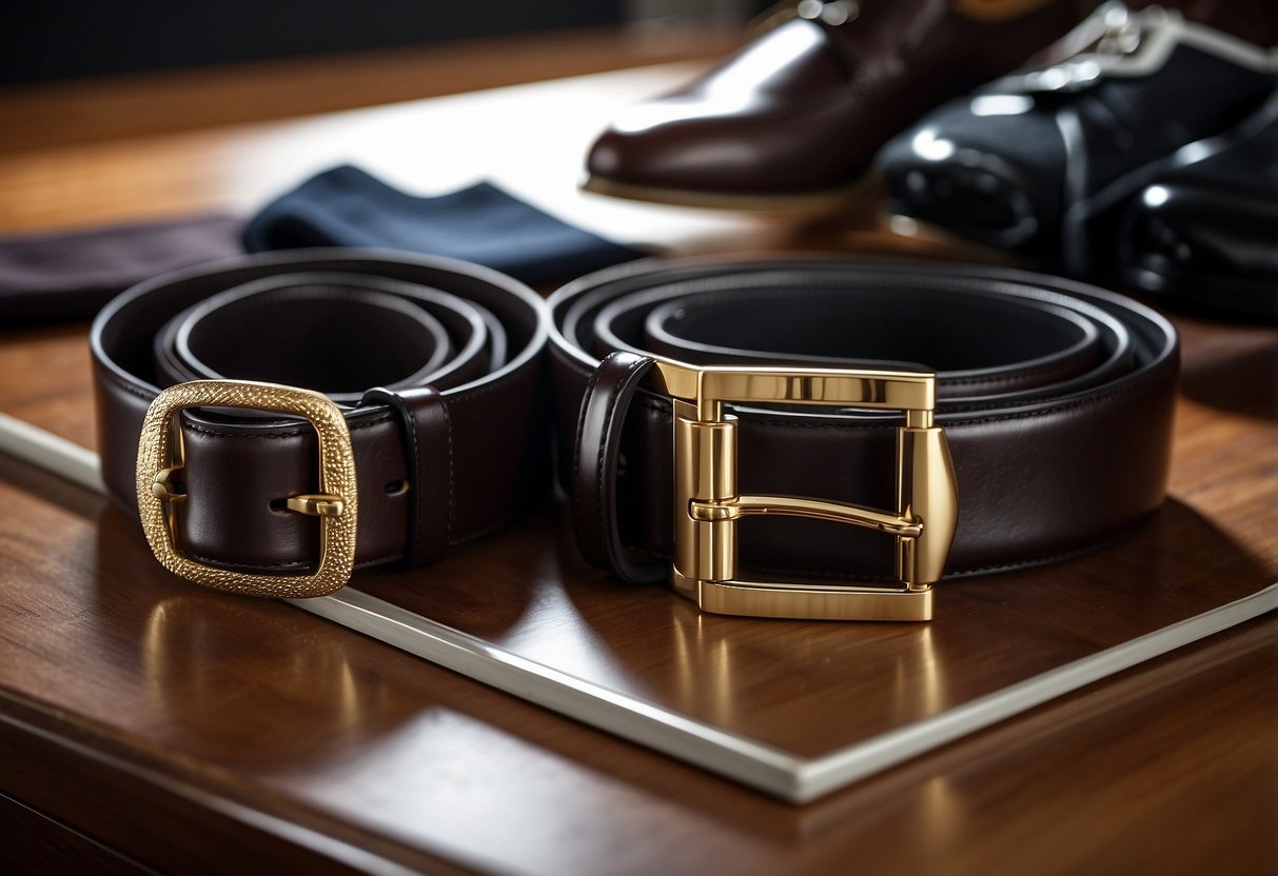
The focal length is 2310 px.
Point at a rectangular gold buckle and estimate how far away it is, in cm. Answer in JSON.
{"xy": [727, 508], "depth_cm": 43.3}
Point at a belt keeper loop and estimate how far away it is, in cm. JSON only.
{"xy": [604, 469], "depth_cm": 44.2}
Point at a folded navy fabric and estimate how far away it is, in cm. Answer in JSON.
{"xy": [432, 226], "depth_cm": 70.9}
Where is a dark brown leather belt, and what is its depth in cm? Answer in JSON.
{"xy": [851, 426], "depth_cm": 43.4}
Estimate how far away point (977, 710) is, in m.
0.406
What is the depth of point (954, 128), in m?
0.667
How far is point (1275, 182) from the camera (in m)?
0.612
